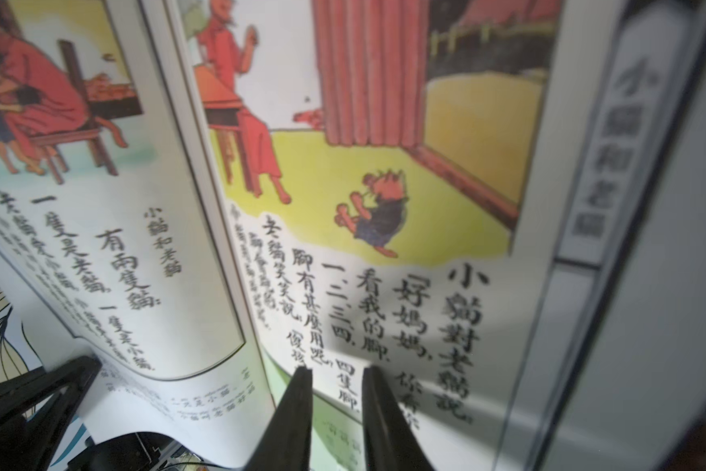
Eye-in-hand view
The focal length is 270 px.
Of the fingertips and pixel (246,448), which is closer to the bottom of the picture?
Pixel (246,448)
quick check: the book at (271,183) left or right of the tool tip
Left
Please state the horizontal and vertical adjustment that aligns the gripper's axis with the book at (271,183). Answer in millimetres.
Left: 21 mm / up: 61 mm
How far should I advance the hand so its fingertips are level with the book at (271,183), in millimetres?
17 mm
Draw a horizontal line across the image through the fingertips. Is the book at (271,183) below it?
No
